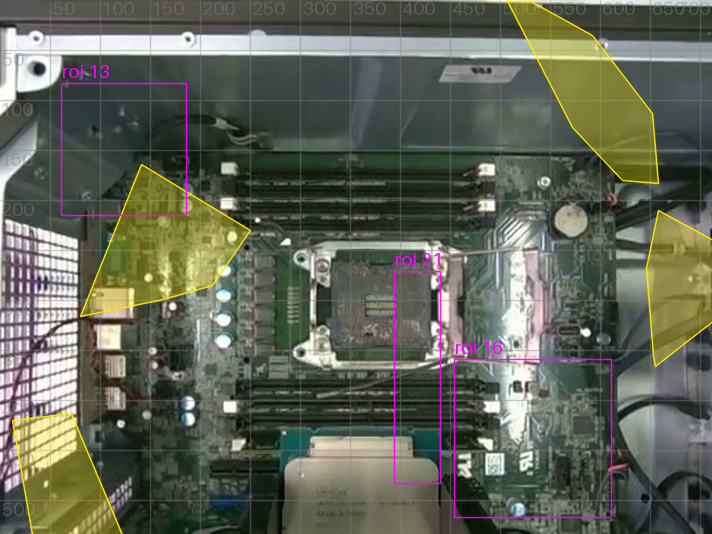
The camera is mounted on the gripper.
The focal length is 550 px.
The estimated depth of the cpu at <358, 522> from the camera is 15.0 cm.
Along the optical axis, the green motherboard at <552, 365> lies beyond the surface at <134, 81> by 12.3 cm.
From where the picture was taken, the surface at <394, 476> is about 15.1 cm away.
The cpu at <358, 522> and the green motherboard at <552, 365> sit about 22.1 cm from each other.
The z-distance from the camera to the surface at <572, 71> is 20.6 cm.
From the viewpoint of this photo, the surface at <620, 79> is 21.6 cm away.
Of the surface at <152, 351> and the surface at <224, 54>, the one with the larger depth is the surface at <152, 351>.
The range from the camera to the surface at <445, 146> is 33.0 cm.
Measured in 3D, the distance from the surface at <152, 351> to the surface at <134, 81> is 15.7 cm.
